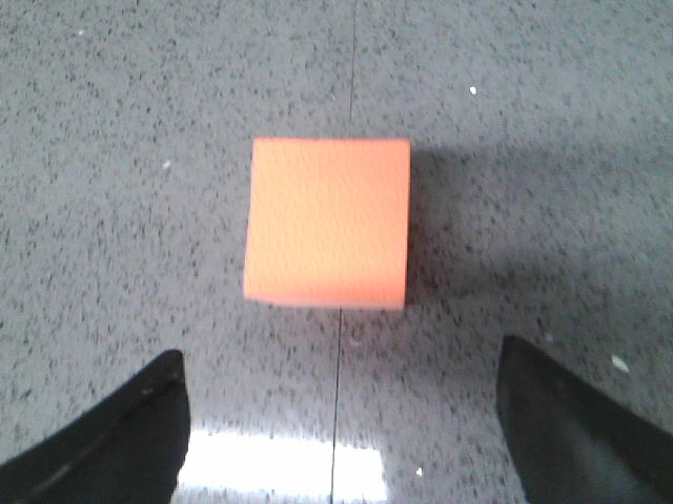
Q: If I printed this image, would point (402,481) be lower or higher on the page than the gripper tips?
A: lower
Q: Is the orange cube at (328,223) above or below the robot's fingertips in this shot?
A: above
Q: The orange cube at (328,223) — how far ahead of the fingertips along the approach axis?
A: 3.4in
